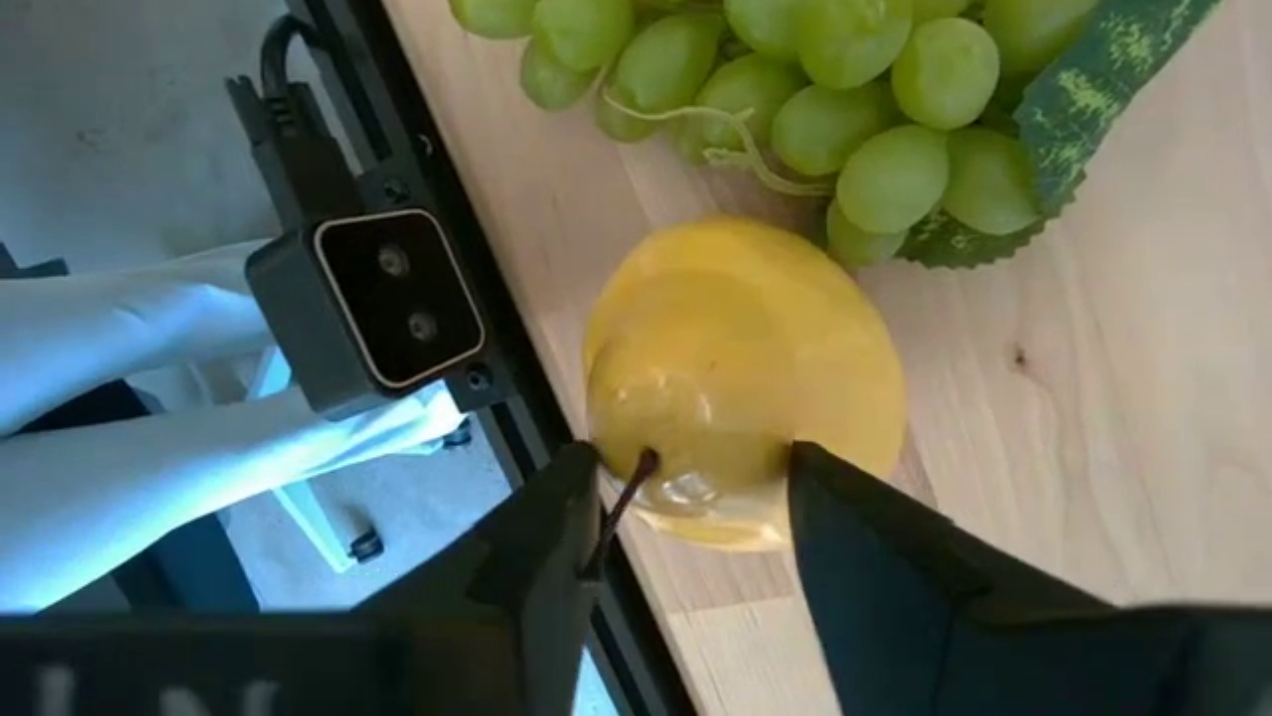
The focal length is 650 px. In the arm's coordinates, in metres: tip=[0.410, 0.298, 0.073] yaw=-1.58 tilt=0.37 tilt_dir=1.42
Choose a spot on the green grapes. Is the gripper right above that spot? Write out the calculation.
Green grapes: pixel (835, 100)
Spot straight below the gripper: (695, 464)
Error right in the picture ≈ 0.015 m
Error up in the picture ≈ 0.060 m
Picture right, in the arm's axes = (cos(yaw), sin(yaw)) = (cos(-1.58), sin(-1.58)) = (-0.009, -1.000)
Picture up, in the arm's axes = (-sin(yaw), cos(yaw)) = (1.000, -0.009)
Move = error right × picture right + error up × picture up = 0.015 × (-0.009, -1.000) + 0.060 × (1.000, -0.009) = (0.060, -0.016) m
New position = tip + move = (0.410, 0.298) + (0.060, -0.016) = (0.470, 0.282) m
Distance to move = √(0.060² + (-0.016)²) = 0.062 m
Lined up (within 0.02 m)? 0.062 ≥ 0.02, so no
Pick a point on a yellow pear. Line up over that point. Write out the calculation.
Yellow pear: pixel (746, 374)
Spot straight below the gripper: (695, 464)
Error right in the picture ≈ 0.006 m
Error up in the picture ≈ 0.013 m
Picture right, in the arm's axes = (cos(yaw), sin(yaw)) = (cos(-1.58), sin(-1.58)) = (-0.009, -1.000)
Picture up, in the arm's axes = (-sin(yaw), cos(yaw)) = (1.000, -0.009)
Move = error right × picture right + error up × picture up = 0.006 × (-0.009, -1.000) + 0.013 × (1.000, -0.009) = (0.013, -0.006) m
New position = tip + move = (0.410, 0.298) + (0.013, -0.006) = (0.423, 0.292) m
Distance to move = √(0.013² + (-0.006)²) = 0.014 m
Lined up already (within 0.02 m)? 0.014 < 0.02, so yes
